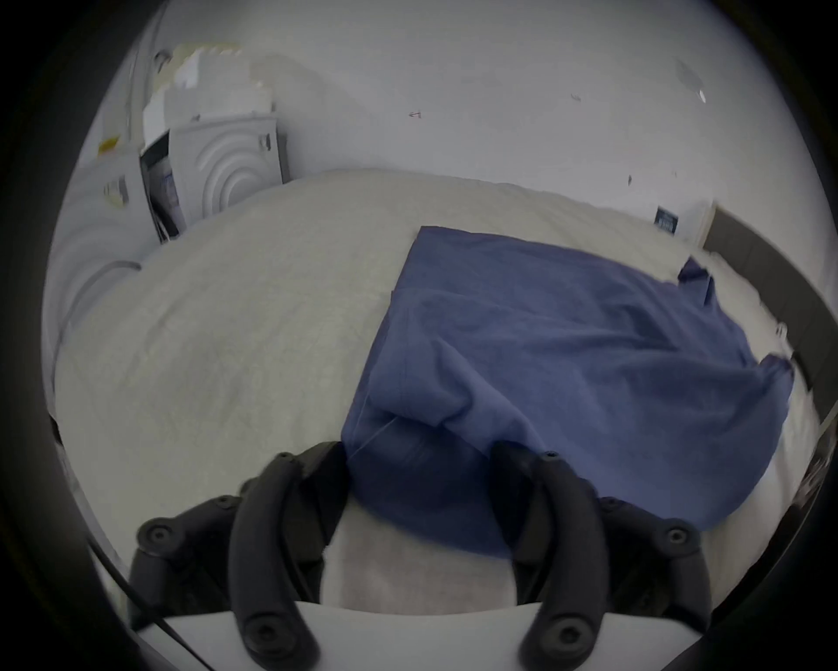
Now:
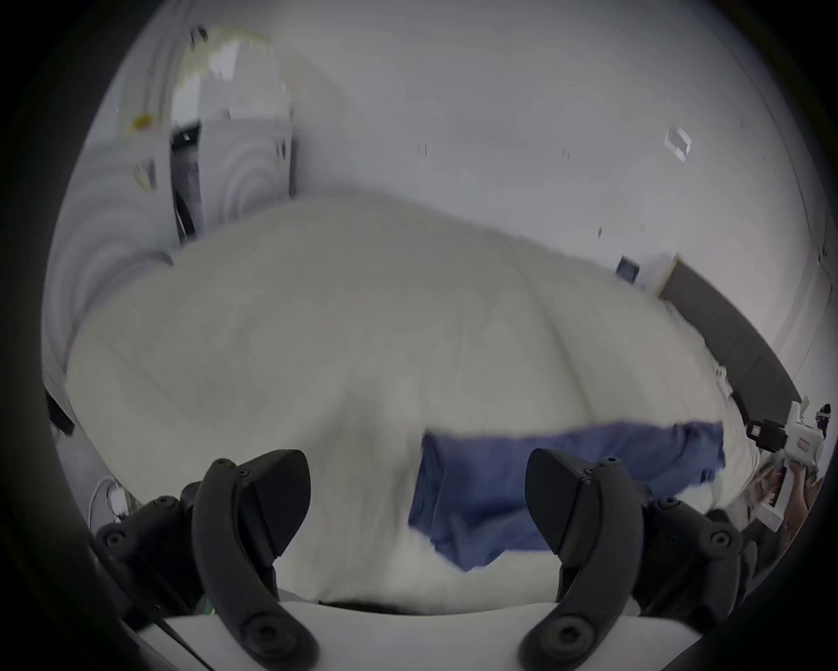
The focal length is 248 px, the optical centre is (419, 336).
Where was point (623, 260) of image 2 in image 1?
[660, 210]
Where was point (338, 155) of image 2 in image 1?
[327, 137]
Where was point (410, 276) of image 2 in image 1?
[384, 227]
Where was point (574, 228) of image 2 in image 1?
[600, 177]
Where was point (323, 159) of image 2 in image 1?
[313, 145]
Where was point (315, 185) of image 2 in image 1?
[310, 173]
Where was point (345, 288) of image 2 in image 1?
[295, 252]
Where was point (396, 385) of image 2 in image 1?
[313, 374]
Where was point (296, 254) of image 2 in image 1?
[258, 231]
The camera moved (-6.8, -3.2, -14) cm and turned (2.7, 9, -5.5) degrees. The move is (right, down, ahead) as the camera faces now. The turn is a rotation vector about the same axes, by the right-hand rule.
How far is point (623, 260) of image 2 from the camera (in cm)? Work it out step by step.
In image 1: (660, 210)
Lens distortion: too large to triangulate
Depth: about 106.4 cm
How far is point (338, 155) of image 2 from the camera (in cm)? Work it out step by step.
In image 1: (327, 137)
Lens distortion: too large to triangulate
Depth: about 95.5 cm
